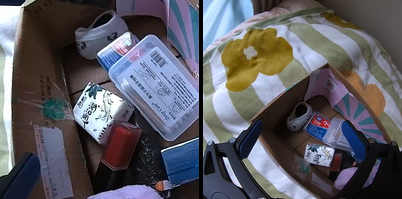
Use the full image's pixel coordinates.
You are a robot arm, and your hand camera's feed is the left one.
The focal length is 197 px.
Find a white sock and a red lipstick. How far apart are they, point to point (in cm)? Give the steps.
White sock: pixel (99, 33), depth ≈ 22.2 cm
Red lipstick: pixel (120, 144), depth ≈ 17.4 cm
Gap across the image ≈ 12.1 cm
Depth gap = 22.2 - 17.4 = 4.8 cm
Distance = √(gap across the image² + depth gap²) = √(12.1² + 4.8²) = 13.0 cm
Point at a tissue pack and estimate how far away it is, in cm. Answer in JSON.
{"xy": [101, 109], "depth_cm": 19.0}
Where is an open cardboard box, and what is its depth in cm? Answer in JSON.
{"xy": [30, 60], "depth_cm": 18.3}
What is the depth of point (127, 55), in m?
0.177
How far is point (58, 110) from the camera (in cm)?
19.7
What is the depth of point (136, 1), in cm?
22.4
